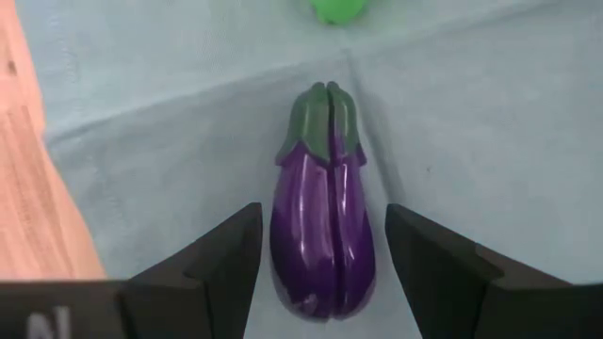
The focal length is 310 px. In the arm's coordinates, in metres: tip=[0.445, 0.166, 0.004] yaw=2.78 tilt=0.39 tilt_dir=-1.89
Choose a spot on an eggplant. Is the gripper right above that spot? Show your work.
Eggplant: at (321, 207)
Where the gripper would land: (330, 219)
Offset right in the image ≈ -0.005 m
Offset up in the image ≈ 0.007 m
Image right, in the arm's axes = (cos(yaw), sin(yaw)) = (cos(2.78), sin(2.78)) = (-0.935, 0.354)
Image up, in the arm's axes = (-sin(yaw), cos(yaw)) = (-0.354, -0.935)
Move = offset right × image right + offset up × image up = -0.005 × (-0.935, 0.354) + 0.007 × (-0.354, -0.935) = (0.002, -0.008) m
Target = tip + move = (0.445, 0.166) + (0.002, -0.008) = (0.447, 0.158) m
Length of the move = √(0.002² + (-0.008)²) = 0.008 m
Lined up (within 0.02 m)? 0.008 < 0.02, so yes
